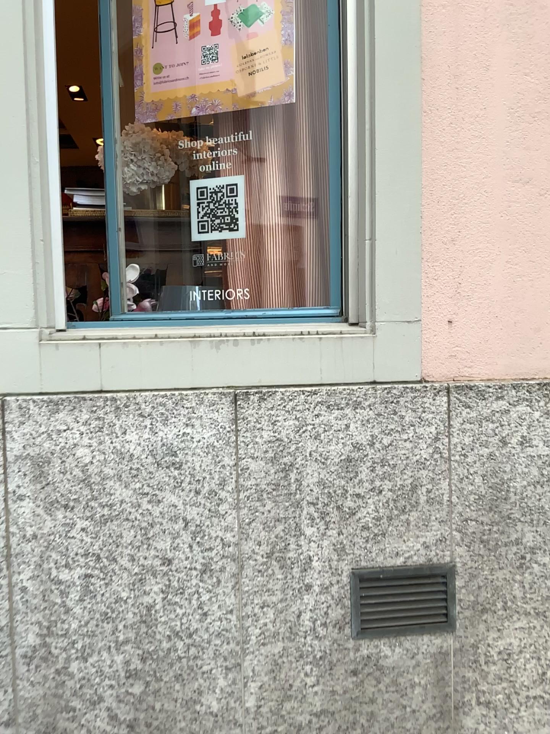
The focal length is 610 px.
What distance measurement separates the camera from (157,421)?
1696 millimetres

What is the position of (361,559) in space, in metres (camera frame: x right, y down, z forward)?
(0.25, 0.58, 1.77)

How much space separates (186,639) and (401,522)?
2.28ft

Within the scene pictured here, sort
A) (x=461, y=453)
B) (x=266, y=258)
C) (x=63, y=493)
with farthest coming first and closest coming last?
(x=266, y=258) → (x=461, y=453) → (x=63, y=493)

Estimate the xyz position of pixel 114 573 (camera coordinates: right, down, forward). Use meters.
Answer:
(-0.44, 0.59, 1.69)

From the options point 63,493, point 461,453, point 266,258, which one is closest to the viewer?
point 63,493

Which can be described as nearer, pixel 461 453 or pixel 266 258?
pixel 461 453

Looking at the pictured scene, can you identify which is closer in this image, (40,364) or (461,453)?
(40,364)

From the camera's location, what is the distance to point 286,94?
6.72 feet

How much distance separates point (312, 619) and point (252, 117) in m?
1.73

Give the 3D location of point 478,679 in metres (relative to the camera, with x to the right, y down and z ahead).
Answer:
(0.61, 0.95, 1.82)

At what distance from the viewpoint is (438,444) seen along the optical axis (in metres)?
1.78

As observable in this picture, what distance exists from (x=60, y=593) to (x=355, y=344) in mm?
1078

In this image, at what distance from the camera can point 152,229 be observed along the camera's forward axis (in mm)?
2449

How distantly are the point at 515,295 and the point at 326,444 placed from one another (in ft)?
2.35

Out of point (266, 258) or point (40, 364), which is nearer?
point (40, 364)

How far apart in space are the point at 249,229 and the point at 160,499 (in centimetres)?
103

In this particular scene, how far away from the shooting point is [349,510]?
176 centimetres

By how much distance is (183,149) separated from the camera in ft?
7.28

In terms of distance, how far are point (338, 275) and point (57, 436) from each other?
3.11 ft

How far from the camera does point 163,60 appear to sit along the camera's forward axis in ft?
7.04

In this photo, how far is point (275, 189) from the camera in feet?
7.23

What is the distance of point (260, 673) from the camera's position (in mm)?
1745
